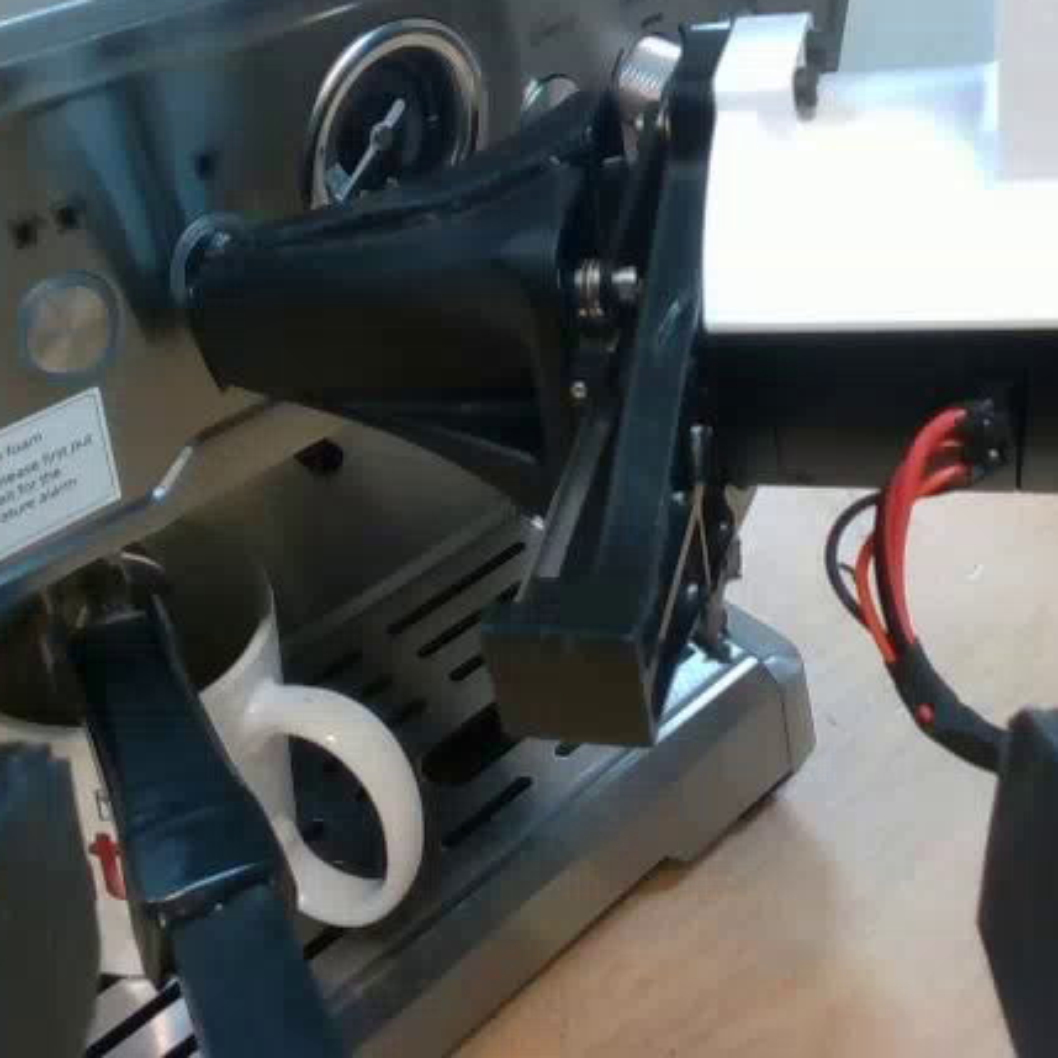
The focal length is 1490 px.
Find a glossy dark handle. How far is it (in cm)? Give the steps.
Location: (186, 837)
Opposite edges: (124, 863), (265, 816)
Span in the image = √((265 - 124)² + (863 - 816)²) = 149 px
Physical span ≈ 2.4 cm
Depth = focal length · physical span / span in the image = 1490 · 2.4 / 149 = 24.0 cm
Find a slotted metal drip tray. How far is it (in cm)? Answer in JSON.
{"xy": [741, 726], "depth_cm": 48.1}
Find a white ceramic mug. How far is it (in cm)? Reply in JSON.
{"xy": [255, 669], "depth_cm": 36.1}
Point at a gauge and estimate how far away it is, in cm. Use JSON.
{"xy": [395, 109], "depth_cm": 27.8}
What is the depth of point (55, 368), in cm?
24.5
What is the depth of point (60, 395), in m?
0.25
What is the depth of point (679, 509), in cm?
19.4
